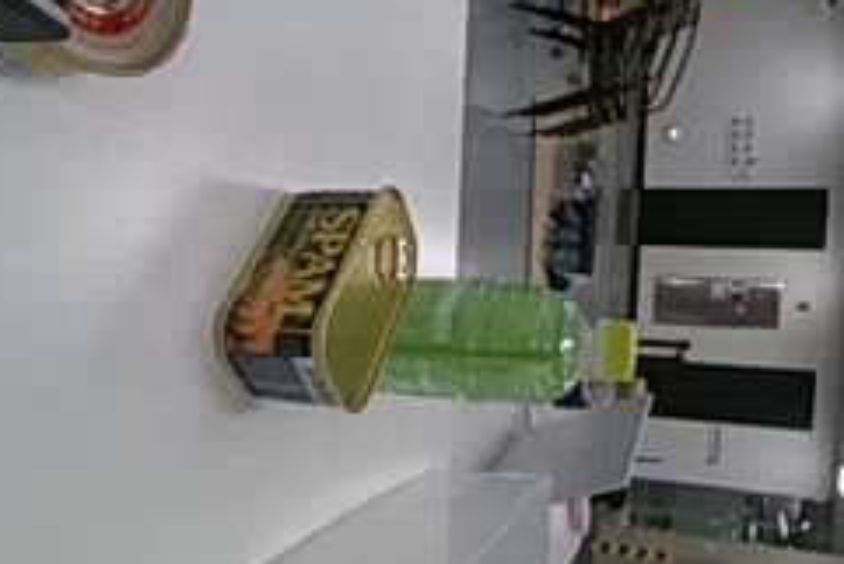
How far does the camera sit from the rectangular can at pixel (309, 310)?
[A] 12 in [B] 18 in
Answer: A
6.9 in wide hole, the rectangular can at pixel (309, 310) pass or not
[A] No [B] Yes
Answer: B
